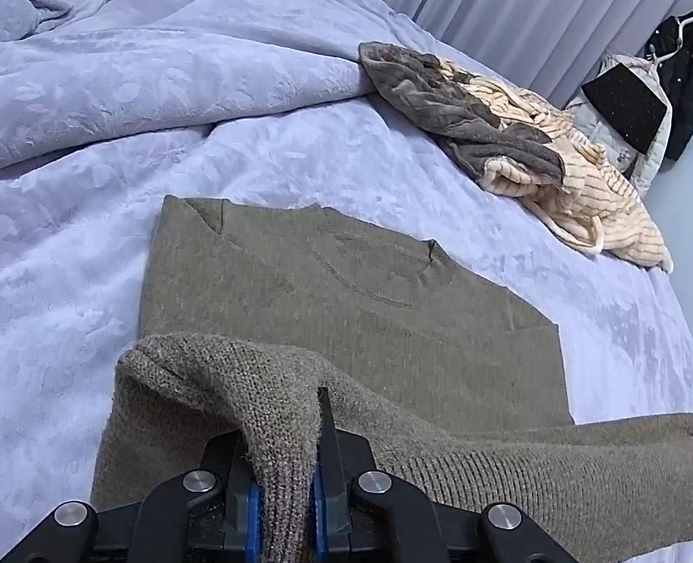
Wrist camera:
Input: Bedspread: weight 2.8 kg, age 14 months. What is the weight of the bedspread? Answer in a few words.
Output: 2.8 kg
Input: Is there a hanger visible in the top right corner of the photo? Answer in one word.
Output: Yes
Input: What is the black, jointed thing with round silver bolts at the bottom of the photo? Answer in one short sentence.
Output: It is a gripper.
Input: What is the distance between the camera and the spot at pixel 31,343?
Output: 221 mm
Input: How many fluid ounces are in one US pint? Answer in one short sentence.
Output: There are 16 fluid ounces in one US pint.
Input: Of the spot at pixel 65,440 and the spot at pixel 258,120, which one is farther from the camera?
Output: the spot at pixel 258,120
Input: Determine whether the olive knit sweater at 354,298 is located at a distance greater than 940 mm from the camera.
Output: no
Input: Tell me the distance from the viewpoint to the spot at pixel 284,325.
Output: 324 mm
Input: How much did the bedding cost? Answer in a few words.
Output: The photo can't tell.
